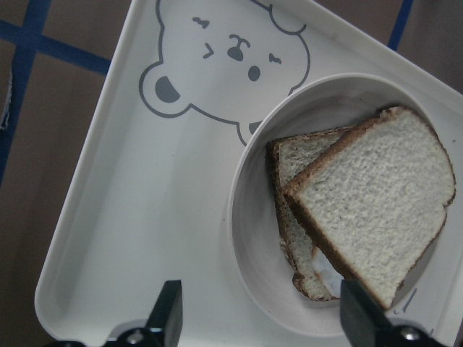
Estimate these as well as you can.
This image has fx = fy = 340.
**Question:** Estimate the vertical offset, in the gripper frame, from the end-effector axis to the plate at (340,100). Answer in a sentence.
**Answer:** You'd move 4.0 inches up.

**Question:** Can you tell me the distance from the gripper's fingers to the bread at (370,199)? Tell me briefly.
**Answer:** Close to 4.6 inches.

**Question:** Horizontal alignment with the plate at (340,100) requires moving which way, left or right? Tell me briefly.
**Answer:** Right for the plate at (340,100).

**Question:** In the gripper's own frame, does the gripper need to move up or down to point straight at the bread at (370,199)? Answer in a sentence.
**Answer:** Shift up.

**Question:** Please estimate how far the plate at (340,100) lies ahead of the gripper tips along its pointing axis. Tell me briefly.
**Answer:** The plate at (340,100): 4.0 inches.

